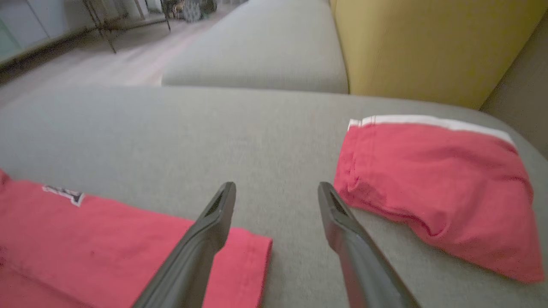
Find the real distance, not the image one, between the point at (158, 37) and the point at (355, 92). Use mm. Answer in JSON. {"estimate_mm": 2241}
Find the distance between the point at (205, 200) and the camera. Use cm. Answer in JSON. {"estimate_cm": 23.8}
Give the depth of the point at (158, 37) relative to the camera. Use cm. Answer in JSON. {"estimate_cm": 199.8}
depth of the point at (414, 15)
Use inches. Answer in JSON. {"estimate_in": 15.3}
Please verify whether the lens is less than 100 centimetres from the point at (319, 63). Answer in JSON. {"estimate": true}
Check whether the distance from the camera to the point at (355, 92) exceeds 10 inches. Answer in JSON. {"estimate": true}
